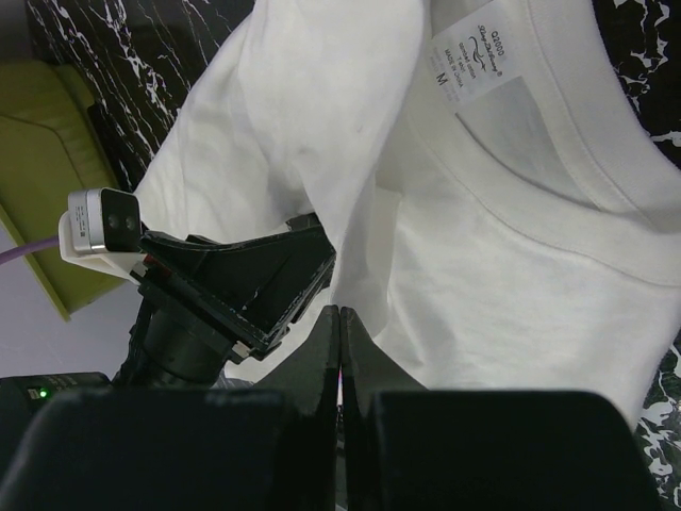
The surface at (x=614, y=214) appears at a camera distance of 162 mm.
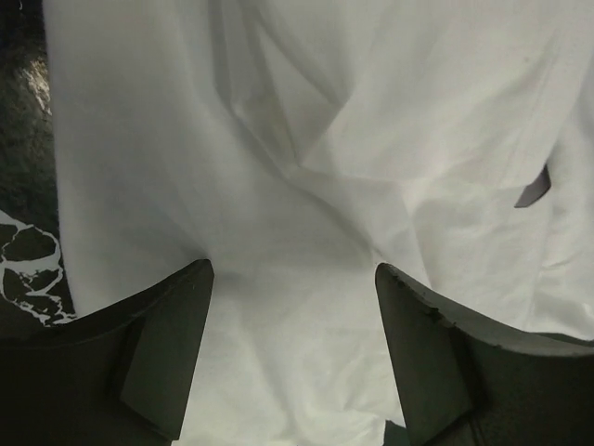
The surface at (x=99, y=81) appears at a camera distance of 114 mm.
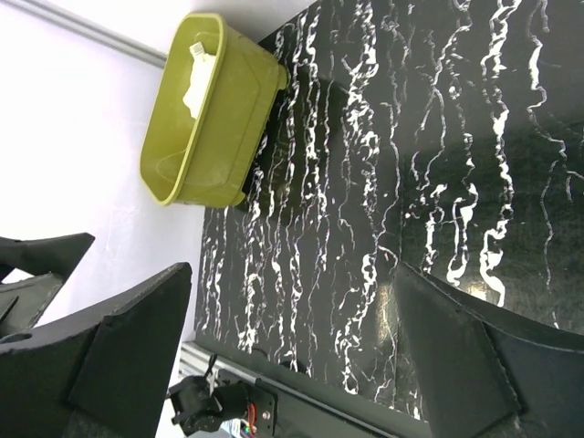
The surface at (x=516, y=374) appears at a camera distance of 68 mm.
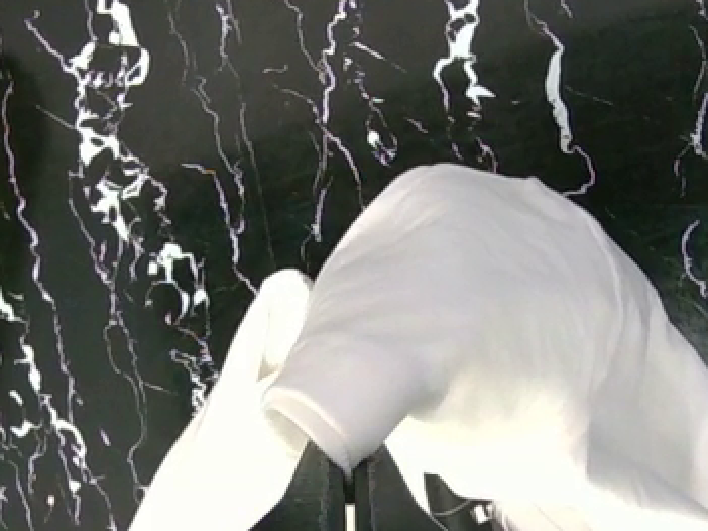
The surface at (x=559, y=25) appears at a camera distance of 388 mm.
